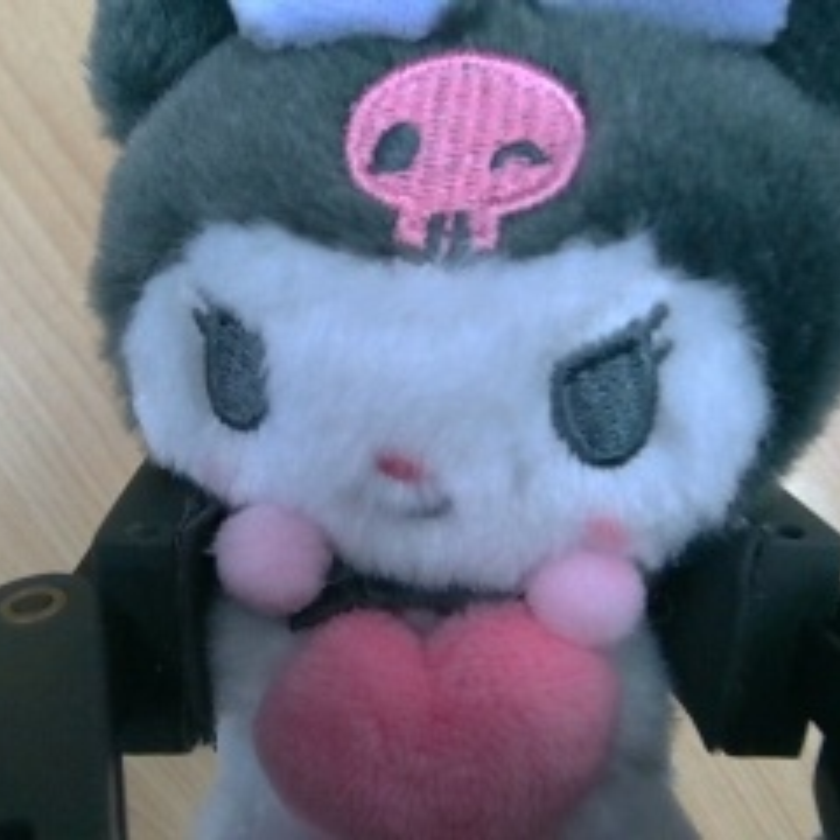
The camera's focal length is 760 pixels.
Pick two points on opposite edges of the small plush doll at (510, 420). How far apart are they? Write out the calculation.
Real size: about 6.6 cm
Edges: (138, 420), (820, 420)
Size in pixels = 820 - 138 = 682 px
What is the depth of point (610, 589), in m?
0.07
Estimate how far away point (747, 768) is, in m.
0.25
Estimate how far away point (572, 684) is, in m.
0.07
